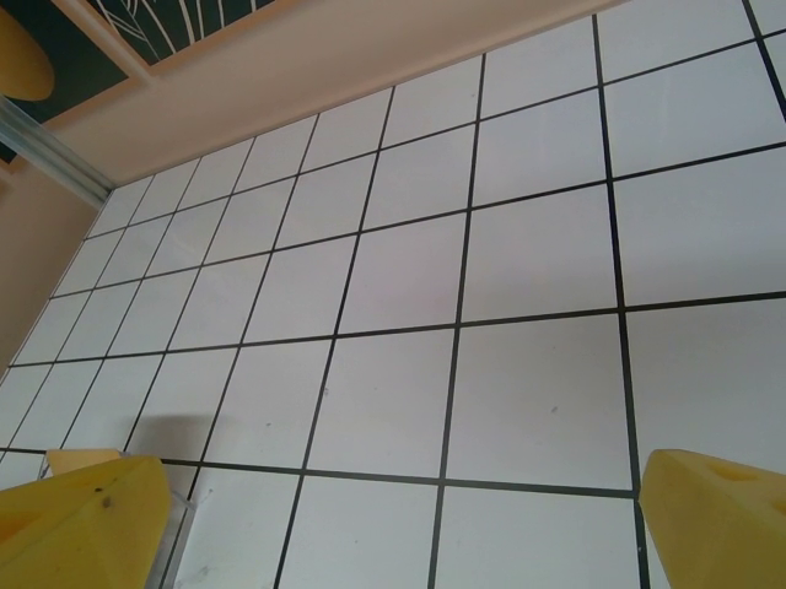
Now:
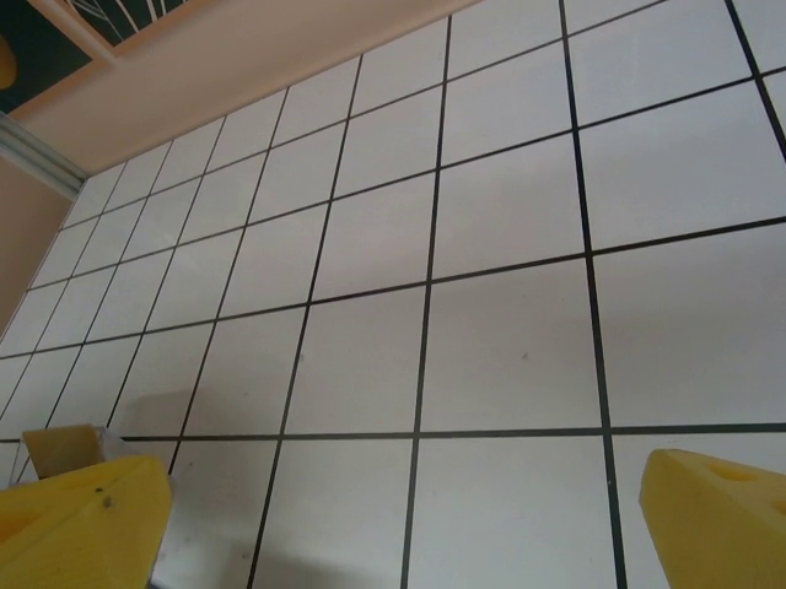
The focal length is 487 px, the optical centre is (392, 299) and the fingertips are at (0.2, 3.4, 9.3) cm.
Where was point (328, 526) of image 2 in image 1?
[348, 569]
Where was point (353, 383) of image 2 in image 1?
[378, 422]
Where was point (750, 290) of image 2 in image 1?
out of view
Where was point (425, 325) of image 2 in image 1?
[453, 369]
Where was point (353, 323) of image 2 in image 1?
[379, 360]
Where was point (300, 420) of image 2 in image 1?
[322, 456]
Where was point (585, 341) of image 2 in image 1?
[616, 397]
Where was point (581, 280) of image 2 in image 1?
[613, 334]
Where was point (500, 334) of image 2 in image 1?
[530, 384]
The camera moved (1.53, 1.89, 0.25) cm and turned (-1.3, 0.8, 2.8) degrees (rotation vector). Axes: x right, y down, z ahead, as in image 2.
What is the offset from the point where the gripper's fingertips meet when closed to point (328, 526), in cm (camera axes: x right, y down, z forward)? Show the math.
Match in image 1: (348, 569)
Lens distortion: small
With the camera's turn undone = (348, 569) rotated by (1.3, -0.8, -2.8) degrees = (355, 557)
Parallax in y = 557 - 526 = 31 px
Pixels from centre = 557 - 299 = 258 px
Depth = (focal length * move down - pixels from centre * move ahead) / parallax = (487 * 1.89 - 258 * 0.25) / 31 = (920.43 - 64.5) / 31 = 855.93 / 31 = 27.6 cm
Right of the camera ≈ -3.7 cm
Down from the camera ≈ 13.0 cm
Offset = (right, down, depth) - fingertips = (-3.7, 13.0, 27.6) - (0.2, 3.4, 9.3) = (-3.9, 9.6, 18.3) cm
Would the fingertips close on that exact spot? no
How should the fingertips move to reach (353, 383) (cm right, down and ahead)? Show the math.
Match in image 1: (378, 422)
Lens distortion: small
With the camera's turn undone = (378, 422) rotated by (1.3, -0.8, -2.8) degrees = (377, 411)
Parallax in y = 411 - 383 = 28 px
Pixels from centre = 411 - 299 = 112 px
Depth = (focal length * move down - pixels from centre * move ahead) / parallax = (487 * 1.89 - 112 * 0.25) / 28 = (920.43 - 28) / 28 = 892.43 / 28 = 31.9 cm
Right of the camera = (x - centre x) * depth / focal length = (353 - 392) * 31.9 / 487 = -2.6 cm
Down from the camera = (y - centre y) * depth / focal length = (383 - 299) * 31.9 / 487 = 5.5 cm
Offset = (right, down, depth) - fingertips = (-2.6, 5.5, 31.9) - (0.2, 3.4, 9.3) = (-2.8, 2.1, 22.6) cm
Would the fingertips close on that exact spot? no
